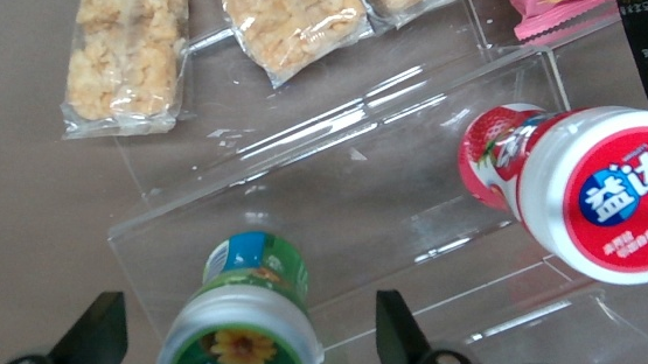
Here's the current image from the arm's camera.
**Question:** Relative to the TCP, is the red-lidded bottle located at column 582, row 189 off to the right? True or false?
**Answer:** True

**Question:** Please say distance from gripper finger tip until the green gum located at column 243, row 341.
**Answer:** Approx. 16 mm

